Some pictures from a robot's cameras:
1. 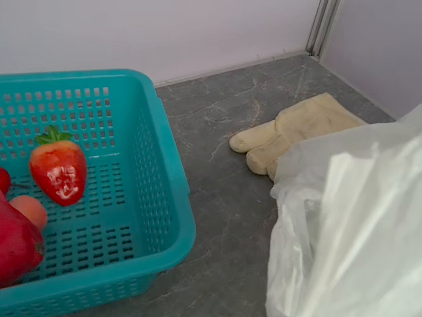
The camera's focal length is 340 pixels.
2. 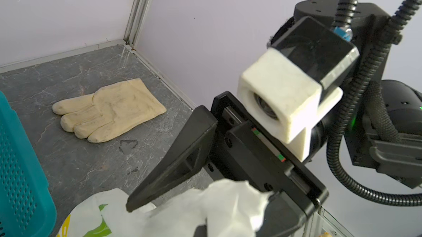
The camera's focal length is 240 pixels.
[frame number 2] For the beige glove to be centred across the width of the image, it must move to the right.
